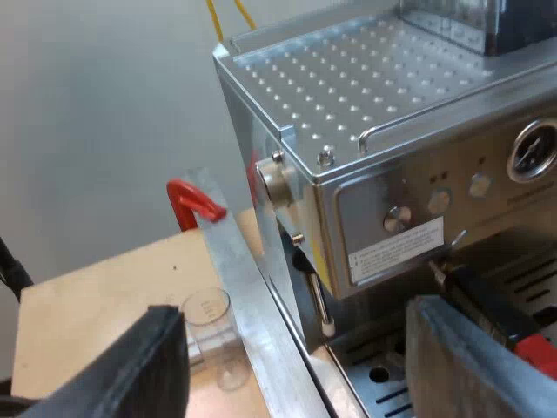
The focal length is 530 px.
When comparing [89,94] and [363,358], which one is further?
[89,94]

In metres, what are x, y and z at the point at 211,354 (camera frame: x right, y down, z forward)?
(-0.077, 0.138, 0.551)

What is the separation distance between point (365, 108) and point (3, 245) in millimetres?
829

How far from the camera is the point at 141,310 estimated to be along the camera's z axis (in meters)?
0.716

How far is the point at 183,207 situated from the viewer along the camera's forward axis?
0.806m

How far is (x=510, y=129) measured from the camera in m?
0.325

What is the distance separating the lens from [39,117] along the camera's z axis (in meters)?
1.152

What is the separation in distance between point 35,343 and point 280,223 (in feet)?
1.454

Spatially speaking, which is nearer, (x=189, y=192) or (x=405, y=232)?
(x=405, y=232)

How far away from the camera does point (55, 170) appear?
3.976 feet

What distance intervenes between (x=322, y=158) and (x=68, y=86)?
1.003 metres

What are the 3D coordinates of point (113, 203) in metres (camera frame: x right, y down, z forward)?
(-0.423, -0.047, 1.305)

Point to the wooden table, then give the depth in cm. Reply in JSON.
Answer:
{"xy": [104, 296], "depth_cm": 75.2}

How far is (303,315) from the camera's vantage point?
1.684 ft

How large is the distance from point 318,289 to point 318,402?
0.349ft

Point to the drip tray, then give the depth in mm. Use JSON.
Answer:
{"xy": [365, 392], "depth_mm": 487}

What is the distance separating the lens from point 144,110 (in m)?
1.220

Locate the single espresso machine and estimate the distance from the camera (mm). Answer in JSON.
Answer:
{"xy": [383, 114], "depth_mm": 335}

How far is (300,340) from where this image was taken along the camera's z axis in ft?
1.821

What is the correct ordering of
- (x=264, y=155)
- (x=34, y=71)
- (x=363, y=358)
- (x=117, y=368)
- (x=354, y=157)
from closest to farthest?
1. (x=117, y=368)
2. (x=354, y=157)
3. (x=264, y=155)
4. (x=363, y=358)
5. (x=34, y=71)
